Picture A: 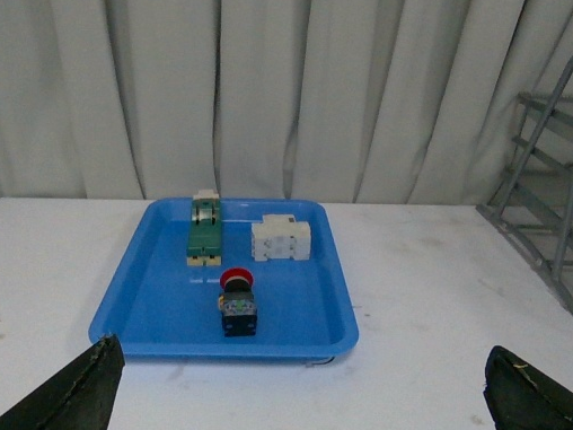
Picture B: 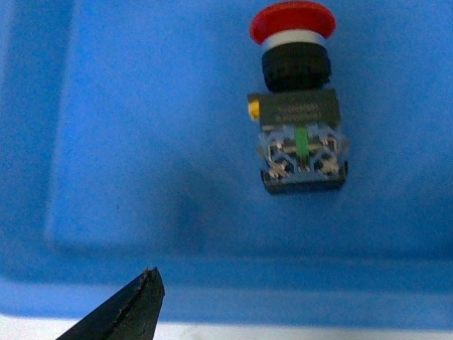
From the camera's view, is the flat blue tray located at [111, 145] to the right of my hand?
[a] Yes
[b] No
[b] No

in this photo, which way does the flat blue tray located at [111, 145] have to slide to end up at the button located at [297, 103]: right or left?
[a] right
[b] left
[a] right

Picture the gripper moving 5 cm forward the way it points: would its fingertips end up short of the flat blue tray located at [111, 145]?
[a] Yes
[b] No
[a] Yes

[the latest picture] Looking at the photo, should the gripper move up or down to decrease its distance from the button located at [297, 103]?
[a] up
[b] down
[a] up

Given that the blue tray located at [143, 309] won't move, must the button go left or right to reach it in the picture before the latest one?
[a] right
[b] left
[b] left

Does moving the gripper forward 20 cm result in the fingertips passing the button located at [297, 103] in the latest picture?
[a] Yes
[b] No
[a] Yes

